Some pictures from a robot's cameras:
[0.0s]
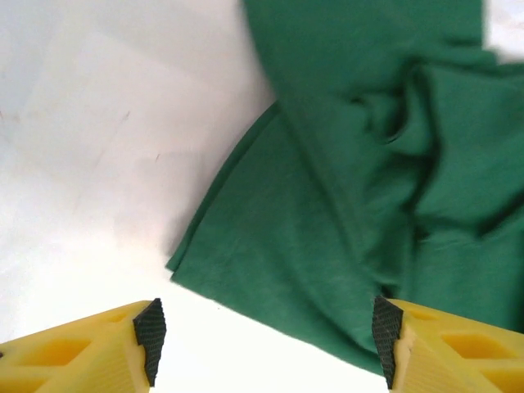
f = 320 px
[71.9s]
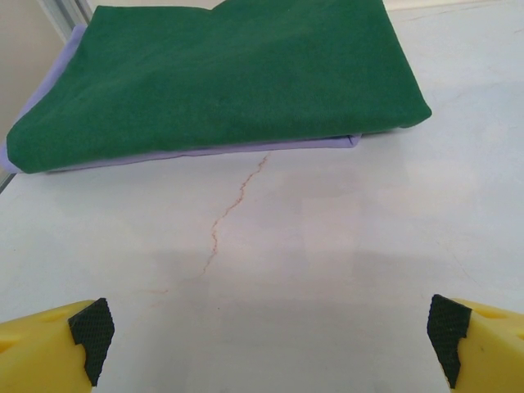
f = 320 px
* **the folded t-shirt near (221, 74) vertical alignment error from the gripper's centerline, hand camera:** 5.1 cm up.
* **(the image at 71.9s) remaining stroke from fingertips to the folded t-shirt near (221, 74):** 16.5 cm.
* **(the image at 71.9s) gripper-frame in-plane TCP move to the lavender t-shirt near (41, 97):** 18.8 cm to the left; 3.1 cm up.
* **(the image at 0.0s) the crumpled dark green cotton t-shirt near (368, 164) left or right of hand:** Right.
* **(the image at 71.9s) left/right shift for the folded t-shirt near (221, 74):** 3.1 cm to the left.
